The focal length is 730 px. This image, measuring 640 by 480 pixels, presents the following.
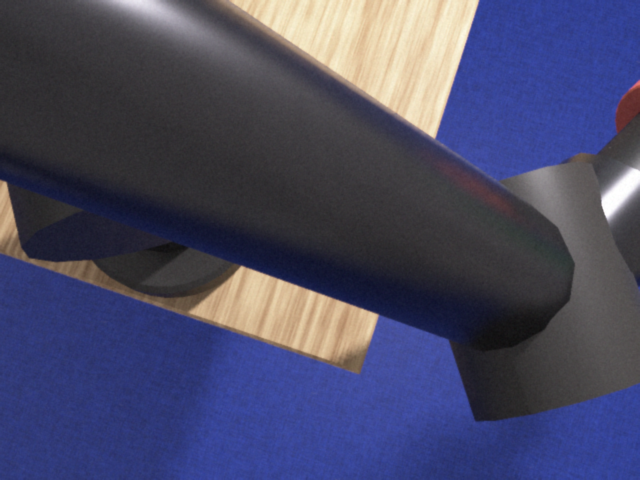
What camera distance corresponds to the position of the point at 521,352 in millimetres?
326

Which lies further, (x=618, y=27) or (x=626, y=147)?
(x=618, y=27)

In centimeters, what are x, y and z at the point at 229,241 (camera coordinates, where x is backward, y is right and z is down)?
(-21.8, -2.7, 0.0)

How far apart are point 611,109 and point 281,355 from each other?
0.784m

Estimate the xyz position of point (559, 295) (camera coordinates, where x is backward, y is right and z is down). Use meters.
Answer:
(-0.317, 0.104, 0.024)

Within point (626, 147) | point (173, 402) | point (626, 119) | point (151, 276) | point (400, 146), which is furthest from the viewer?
point (173, 402)

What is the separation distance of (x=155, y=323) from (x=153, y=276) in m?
0.877

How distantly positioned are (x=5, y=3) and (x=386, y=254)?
140 millimetres

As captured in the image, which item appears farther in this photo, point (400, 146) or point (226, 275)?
point (226, 275)

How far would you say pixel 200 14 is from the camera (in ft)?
0.614

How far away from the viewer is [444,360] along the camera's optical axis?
131.2 cm

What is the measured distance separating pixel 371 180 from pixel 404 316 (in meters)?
0.078

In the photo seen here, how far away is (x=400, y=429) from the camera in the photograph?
4.229 feet

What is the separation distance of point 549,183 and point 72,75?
23.4 centimetres

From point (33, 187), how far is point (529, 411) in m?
0.233

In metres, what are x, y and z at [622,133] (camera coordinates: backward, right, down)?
(-0.398, 0.165, -0.058)

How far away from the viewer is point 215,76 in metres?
0.187

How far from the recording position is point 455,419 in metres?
1.293

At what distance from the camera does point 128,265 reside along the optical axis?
47.2cm

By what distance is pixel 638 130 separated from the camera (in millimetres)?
391

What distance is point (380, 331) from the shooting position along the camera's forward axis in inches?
51.98

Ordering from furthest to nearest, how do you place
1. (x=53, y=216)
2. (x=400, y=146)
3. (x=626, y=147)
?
1. (x=626, y=147)
2. (x=53, y=216)
3. (x=400, y=146)

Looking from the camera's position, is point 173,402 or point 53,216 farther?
point 173,402
